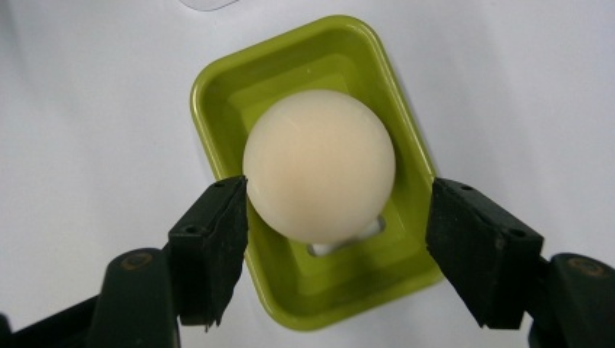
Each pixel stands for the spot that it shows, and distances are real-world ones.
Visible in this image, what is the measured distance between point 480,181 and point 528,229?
0.116 meters

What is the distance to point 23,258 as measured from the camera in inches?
7.16

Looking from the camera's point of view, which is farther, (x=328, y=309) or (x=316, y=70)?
(x=316, y=70)

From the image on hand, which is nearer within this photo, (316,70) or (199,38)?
(316,70)

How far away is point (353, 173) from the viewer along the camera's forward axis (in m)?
0.127

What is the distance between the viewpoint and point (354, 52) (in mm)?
154

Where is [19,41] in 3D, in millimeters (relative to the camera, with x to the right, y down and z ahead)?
(-176, -81, 192)

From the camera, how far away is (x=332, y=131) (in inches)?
5.05

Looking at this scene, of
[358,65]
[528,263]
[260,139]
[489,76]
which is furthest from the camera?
[489,76]

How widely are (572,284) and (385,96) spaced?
10.6 cm

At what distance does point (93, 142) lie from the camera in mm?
185

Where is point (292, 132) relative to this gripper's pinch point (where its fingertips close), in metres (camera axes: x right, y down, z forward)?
(-0.015, -0.023, 0.017)

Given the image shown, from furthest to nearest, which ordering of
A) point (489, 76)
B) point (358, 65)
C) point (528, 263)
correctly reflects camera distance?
point (489, 76)
point (358, 65)
point (528, 263)

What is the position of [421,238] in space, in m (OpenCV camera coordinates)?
(0.056, 0.032, 0.154)

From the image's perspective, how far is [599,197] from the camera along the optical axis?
16.9cm

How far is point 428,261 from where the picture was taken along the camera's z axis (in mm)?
142

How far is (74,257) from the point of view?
181mm

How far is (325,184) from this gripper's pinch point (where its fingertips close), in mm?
15

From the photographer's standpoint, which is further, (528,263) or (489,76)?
(489,76)

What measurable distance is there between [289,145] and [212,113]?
0.153ft

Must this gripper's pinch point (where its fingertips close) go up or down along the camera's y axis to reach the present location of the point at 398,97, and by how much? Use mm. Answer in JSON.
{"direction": "up", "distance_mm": 40}

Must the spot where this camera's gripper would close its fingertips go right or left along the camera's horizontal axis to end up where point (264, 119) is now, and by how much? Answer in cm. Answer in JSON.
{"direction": "left", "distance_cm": 2.7}

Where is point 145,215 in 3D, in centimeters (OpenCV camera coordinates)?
(-9.3, 2.4, 18.0)

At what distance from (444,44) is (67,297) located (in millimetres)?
260

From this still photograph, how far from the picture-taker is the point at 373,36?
0.142 meters

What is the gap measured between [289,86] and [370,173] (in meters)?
0.070

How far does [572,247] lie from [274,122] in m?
0.171
